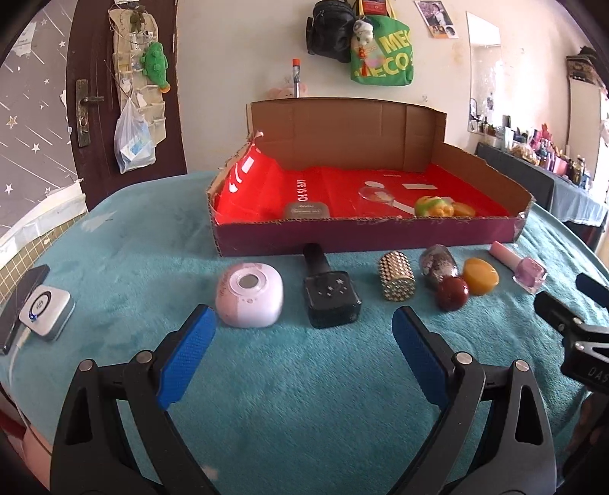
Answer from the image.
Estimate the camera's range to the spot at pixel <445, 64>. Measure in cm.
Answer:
About 86.1 cm.
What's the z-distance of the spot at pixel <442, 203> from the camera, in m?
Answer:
Roughly 0.218 m from the viewpoint.
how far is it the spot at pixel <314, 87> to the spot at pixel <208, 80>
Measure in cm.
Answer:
roughly 59.7 cm
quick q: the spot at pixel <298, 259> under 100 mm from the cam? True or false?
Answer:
false
